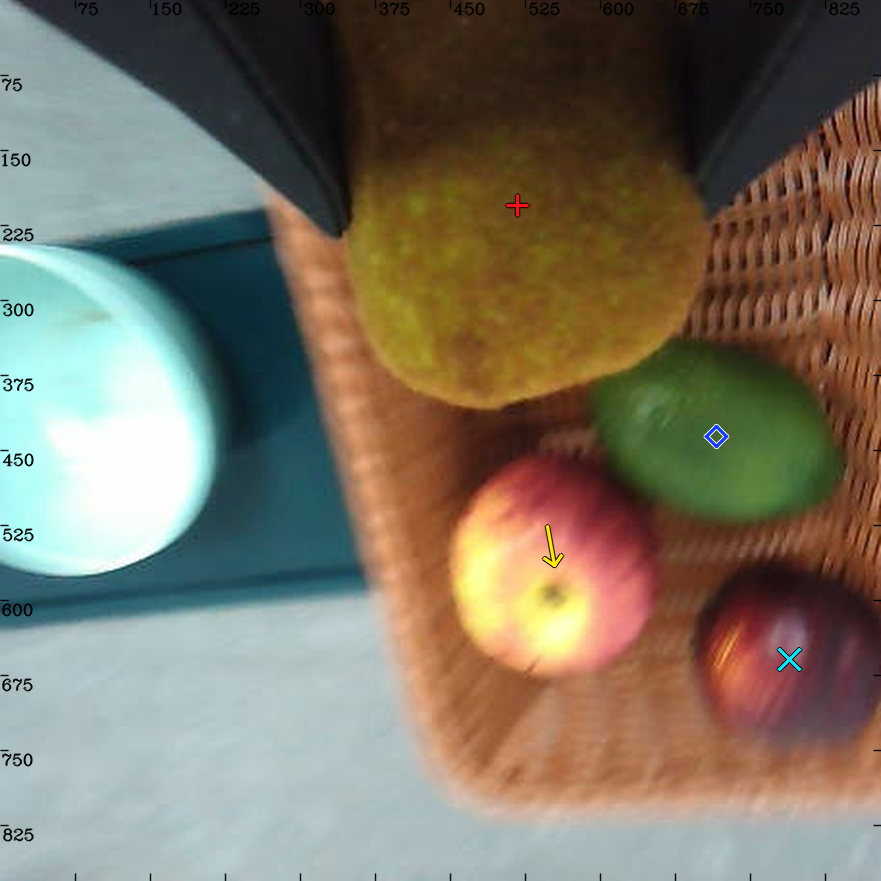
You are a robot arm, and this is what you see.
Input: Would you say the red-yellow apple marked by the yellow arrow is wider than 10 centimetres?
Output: No
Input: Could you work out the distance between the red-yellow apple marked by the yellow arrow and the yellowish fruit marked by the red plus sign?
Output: 19.3 centimetres
